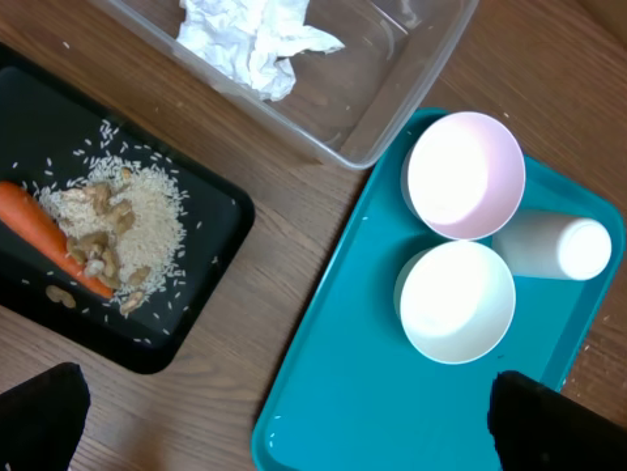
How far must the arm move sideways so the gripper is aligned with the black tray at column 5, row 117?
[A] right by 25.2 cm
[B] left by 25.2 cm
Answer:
B
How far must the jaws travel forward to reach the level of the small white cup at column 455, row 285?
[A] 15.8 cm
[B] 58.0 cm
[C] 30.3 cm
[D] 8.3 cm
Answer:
C
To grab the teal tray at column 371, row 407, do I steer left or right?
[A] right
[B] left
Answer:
A
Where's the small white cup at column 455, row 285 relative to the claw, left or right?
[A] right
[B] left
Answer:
A
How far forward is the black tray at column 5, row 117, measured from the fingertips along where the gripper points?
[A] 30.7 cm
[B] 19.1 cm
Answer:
A
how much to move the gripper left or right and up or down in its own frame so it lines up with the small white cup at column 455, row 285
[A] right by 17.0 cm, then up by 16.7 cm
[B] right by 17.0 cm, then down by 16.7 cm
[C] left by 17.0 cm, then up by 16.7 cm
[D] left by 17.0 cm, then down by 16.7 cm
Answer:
B
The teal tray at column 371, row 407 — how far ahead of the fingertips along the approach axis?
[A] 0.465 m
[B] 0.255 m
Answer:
B
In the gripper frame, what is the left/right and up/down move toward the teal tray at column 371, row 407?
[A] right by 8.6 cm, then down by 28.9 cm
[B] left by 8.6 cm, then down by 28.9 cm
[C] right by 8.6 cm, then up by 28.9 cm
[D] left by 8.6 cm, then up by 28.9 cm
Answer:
A
